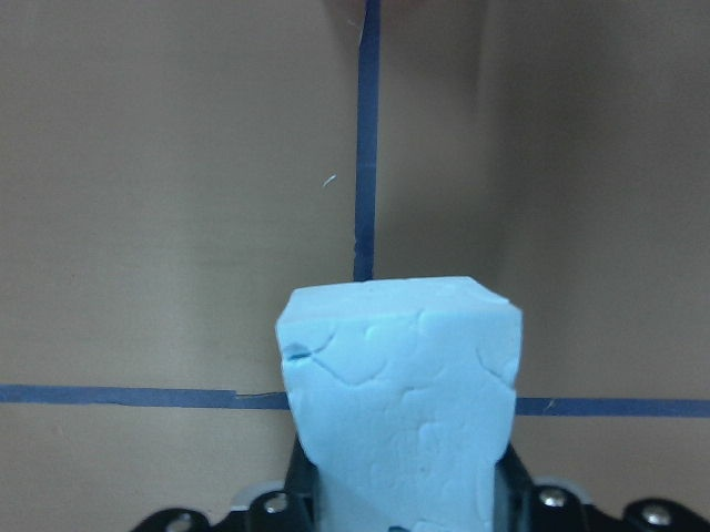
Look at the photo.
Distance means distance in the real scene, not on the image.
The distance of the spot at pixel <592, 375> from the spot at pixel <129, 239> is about 257 mm.
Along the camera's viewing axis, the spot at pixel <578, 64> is 253 mm out.
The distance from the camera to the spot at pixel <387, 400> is 131 mm.
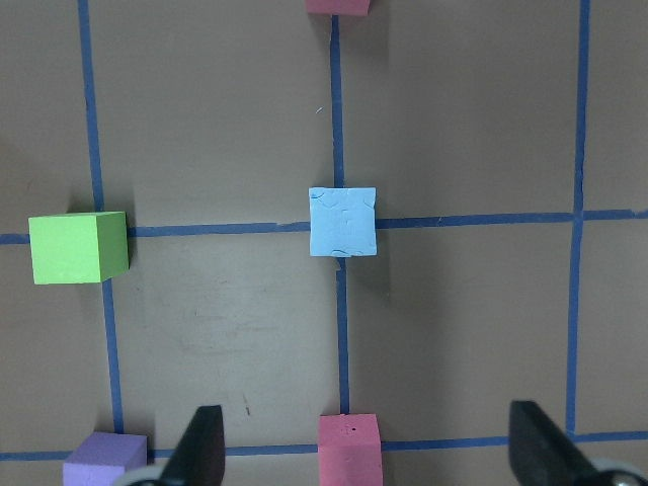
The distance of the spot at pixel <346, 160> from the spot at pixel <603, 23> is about 281 mm.
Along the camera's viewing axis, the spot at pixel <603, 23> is 451 mm out.
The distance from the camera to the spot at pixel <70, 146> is 459 mm.
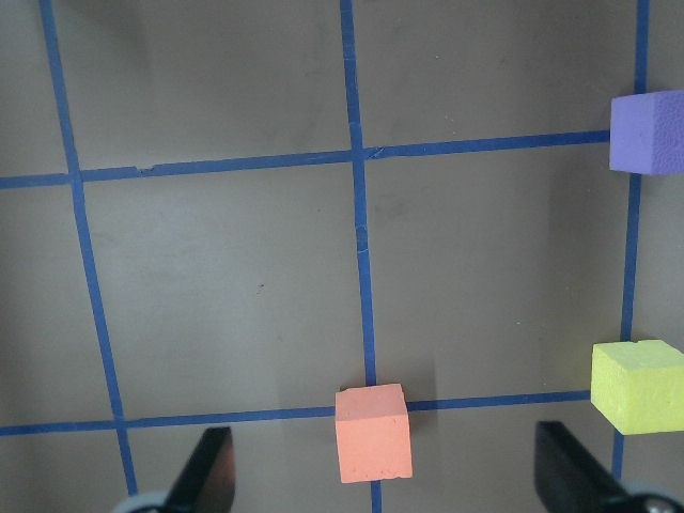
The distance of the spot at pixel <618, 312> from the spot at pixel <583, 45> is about 237 mm.
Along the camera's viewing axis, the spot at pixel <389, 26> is 400 mm out.
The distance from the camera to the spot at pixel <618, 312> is 453 mm.
